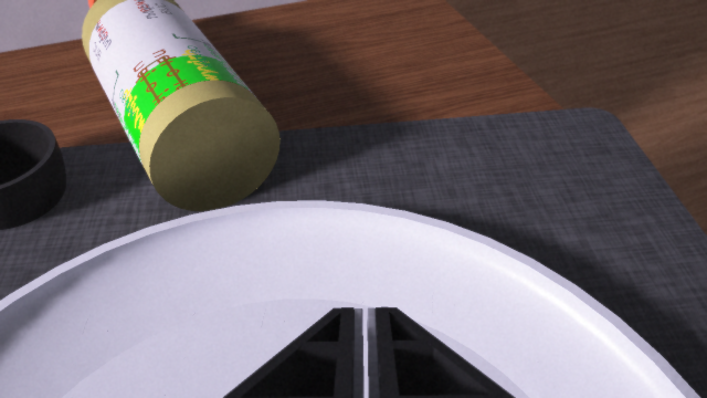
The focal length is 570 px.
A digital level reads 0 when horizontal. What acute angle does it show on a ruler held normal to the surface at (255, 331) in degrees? 90
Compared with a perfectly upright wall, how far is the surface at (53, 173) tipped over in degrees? 4
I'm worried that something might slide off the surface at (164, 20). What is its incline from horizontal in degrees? 15
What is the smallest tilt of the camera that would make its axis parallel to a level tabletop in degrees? 44
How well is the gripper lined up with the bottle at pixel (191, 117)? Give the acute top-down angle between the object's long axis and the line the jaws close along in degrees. 59
